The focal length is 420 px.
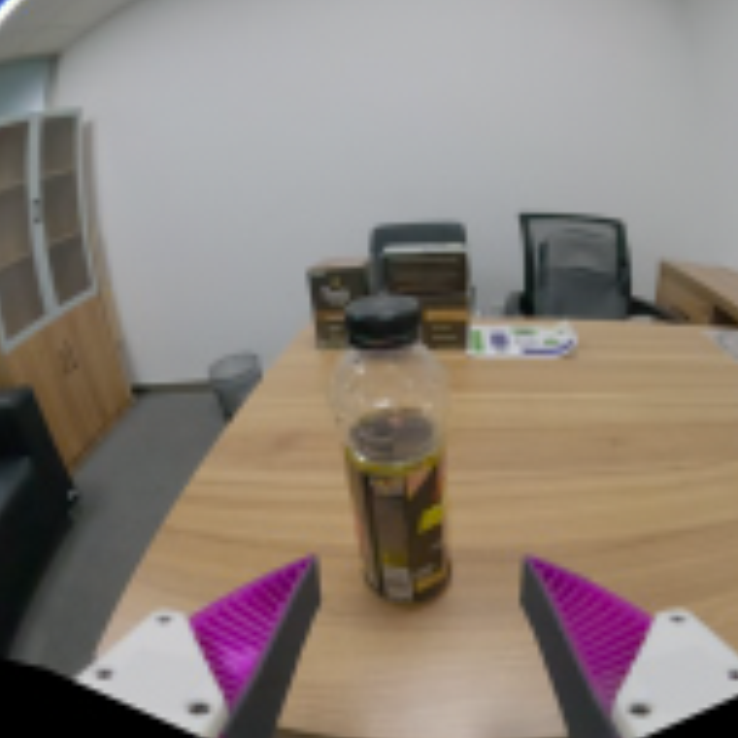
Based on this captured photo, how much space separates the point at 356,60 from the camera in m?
1.518

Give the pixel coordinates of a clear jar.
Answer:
(400, 502)

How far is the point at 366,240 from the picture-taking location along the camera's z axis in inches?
73.92

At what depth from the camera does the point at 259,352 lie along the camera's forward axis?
2.194 metres

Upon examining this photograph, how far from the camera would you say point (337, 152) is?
67.78 inches

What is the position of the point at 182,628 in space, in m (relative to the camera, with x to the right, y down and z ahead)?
(-0.050, 0.063, 0.084)

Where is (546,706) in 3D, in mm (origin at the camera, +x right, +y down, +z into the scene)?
(109, 221, 193)

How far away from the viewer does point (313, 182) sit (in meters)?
1.793

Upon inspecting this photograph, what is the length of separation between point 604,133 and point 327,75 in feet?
4.141

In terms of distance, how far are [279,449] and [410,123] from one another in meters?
1.637

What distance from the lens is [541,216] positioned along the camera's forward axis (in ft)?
4.656

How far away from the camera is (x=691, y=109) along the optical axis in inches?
50.22

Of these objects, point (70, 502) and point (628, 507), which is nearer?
point (628, 507)

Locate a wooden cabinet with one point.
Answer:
(55, 279)

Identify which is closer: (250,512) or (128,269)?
(250,512)

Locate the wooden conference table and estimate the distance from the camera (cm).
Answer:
(609, 473), 39.0 cm

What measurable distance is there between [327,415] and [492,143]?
157.9 centimetres

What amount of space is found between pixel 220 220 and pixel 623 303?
181.6cm

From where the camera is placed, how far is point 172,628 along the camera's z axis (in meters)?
0.084

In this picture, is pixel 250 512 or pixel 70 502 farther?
pixel 70 502
